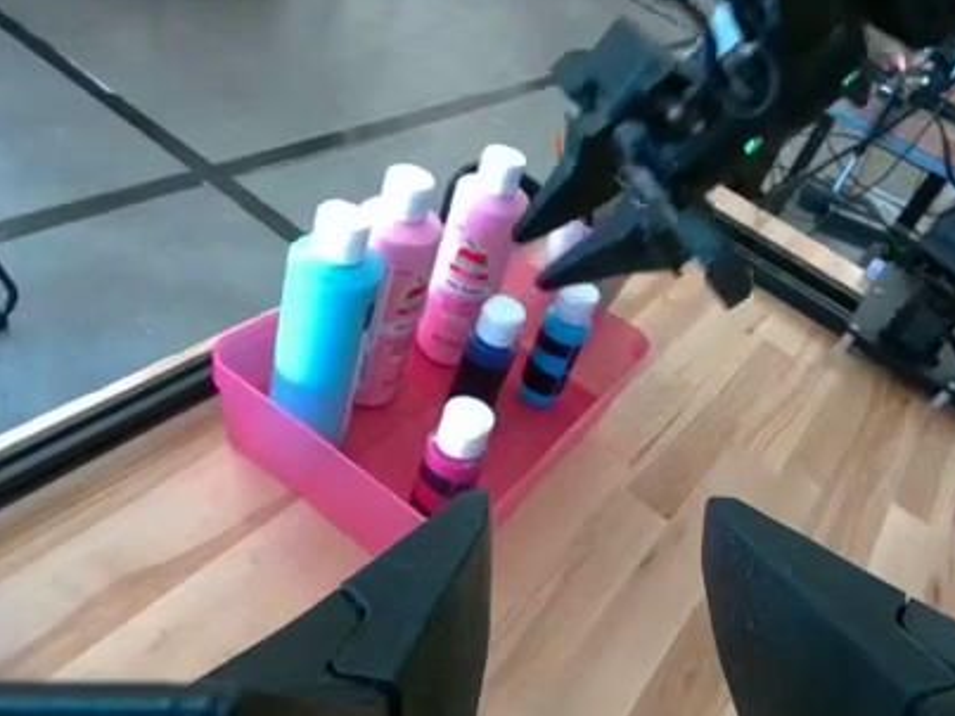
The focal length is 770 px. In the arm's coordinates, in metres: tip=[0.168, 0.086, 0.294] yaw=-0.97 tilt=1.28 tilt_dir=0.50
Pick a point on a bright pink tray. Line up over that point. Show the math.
Bright pink tray: pixel (354, 477)
Spot straight below the gripper: below the image
Gap right in the image ≈ -0.040 m
Gap up in the image ≈ 0.224 m
Image right, in the arm's axes = (cos(yaw), sin(yaw)) = (cos(-0.97), sin(-0.97)) = (0.565, -0.825)
Image up, in the arm's axes = (-sin(yaw), cos(yaw)) = (0.825, 0.565)
Move = gap right × image right + gap up × image up = -0.040 × (0.565, -0.825) + 0.224 × (0.825, 0.565) = (0.162, 0.160) m
Goal = tip + move = (0.168, 0.086) + (0.162, 0.160) = (0.330, 0.246) m
Distance to move = √(0.162² + 0.160²) = 0.228 m
Lined up to begin with (within 0.02 m)? 0.228 ≥ 0.02, so no
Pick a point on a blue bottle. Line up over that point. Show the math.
Blue bottle: pixel (332, 273)
Spot straight below the gripper: below the image
Gap right in the image ≈ -0.075 m
Gap up in the image ≈ 0.273 m
Image right, in the arm's axes = (cos(yaw), sin(yaw)) = (cos(-0.97), sin(-0.97)) = (0.565, -0.825)
Image up, in the arm's axes = (-sin(yaw), cos(yaw)) = (0.825, 0.565)
Move = gap right × image right + gap up × image up = -0.075 × (0.565, -0.825) + 0.273 × (0.825, 0.565) = (0.183, 0.216) m
Goal = tip + move = (0.168, 0.086) + (0.183, 0.216) = (0.351, 0.302) m
Distance to move = √(0.183² + 0.216²) = 0.283 m
Lined up to begin with (within 0.02 m)? 0.283 ≥ 0.02, so no
